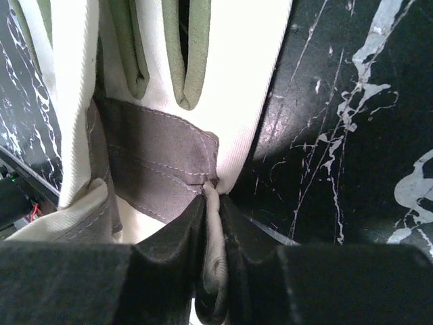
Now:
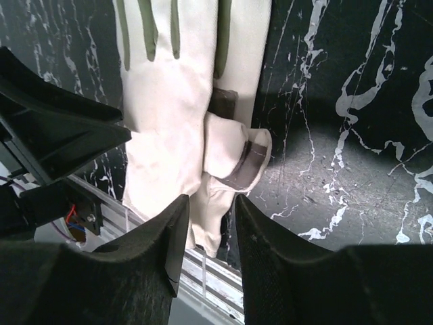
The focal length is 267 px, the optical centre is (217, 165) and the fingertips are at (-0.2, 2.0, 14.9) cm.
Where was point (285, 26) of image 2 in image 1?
[316, 26]
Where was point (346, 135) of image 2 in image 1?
[405, 235]
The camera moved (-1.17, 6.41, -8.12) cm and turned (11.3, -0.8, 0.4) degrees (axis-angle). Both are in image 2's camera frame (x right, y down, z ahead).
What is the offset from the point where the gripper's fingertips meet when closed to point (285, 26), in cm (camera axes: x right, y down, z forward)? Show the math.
In image 1: (316, 26)
Lens distortion: small
Without the rotation = (316, 26) rotated by (-11.3, 0.8, -0.4) degrees = (312, 86)
Disparity in y = 86 - 26 = 60 px
Pixels from centre = 86 - 165 = -79 px
Depth = (focal length * move down - pixels from centre * move ahead) / disparity = (267 * 6.41 - (-79) * (-8.12)) / 60 = (1711.47 - 641.48) / 60 = 1069.99 / 60 = 17.8 cm
Right of the camera ~ 4.7 cm
Down from the camera ~ -9.4 cm
Offset = (right, down, depth) - fingertips = (4.7, -9.4, 17.8) - (-0.2, 2.0, 14.9) = (4.9, -11.4, 2.9) cm
Would the fingertips close on that exact spot? no
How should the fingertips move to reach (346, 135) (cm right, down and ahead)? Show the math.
In image 1: (405, 235)
Lens distortion: small
Without the rotation = (405, 235) rotated by (-11.3, 0.8, -0.4) degrees = (426, 295)
Disparity in y = 295 - 135 = 160 px
Pixels from centre = 295 - 165 = 130 px
Depth = (focal length * move down - pixels from centre * move ahead) / disparity = (267 * 6.41 - 130 * (-8.12)) / 160 = (1711.47 - (-1055.6)) / 160 = 2767.07 / 160 = 17.3 cm
Right of the camera = (x - centre x) * depth / focal length = (346 - 217) * 17.3 / 267 = 8.4 cm
Down from the camera = (y - centre y) * depth / focal length = (135 - 165) * 17.3 / 267 = -1.9 cm
Offset = (right, down, depth) - fingertips = (8.4, -1.9, 17.3) - (-0.2, 2.0, 14.9) = (8.6, -3.9, 2.4) cm
Would the fingertips close on that exact spot? no
